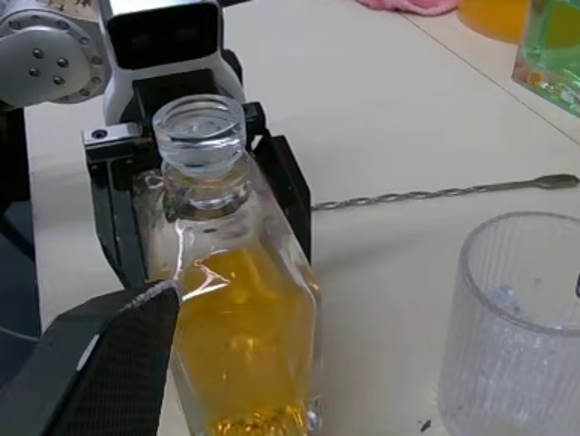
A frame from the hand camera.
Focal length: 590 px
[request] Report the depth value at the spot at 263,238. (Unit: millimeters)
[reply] 200 millimeters
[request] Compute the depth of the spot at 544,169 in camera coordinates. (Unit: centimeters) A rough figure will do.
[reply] 42 centimeters
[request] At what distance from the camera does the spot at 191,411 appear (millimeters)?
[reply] 220 millimeters
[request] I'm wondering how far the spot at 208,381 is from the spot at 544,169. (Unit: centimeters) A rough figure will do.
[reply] 32 centimeters
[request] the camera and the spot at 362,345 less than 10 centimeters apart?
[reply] no
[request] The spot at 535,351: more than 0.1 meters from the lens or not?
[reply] yes
